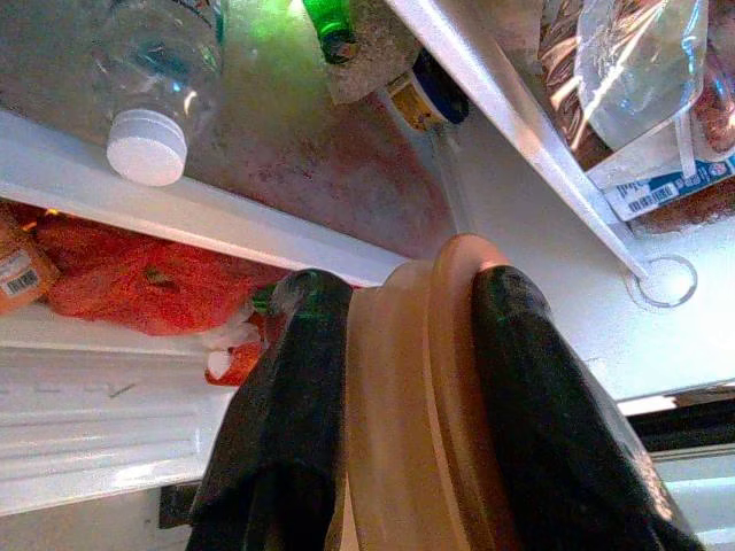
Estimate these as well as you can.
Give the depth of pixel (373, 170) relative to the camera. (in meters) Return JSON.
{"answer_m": 0.428}
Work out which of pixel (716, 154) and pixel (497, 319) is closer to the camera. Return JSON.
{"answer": "pixel (497, 319)"}
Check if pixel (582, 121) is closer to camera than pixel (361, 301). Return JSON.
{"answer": false}
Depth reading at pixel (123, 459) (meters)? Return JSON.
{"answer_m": 0.640}
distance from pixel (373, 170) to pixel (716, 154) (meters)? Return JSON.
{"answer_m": 0.260}
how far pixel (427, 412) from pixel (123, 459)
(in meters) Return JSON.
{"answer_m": 0.712}
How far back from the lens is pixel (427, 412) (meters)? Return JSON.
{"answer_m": 0.068}
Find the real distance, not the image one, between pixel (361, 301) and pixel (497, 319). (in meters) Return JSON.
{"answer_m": 0.029}
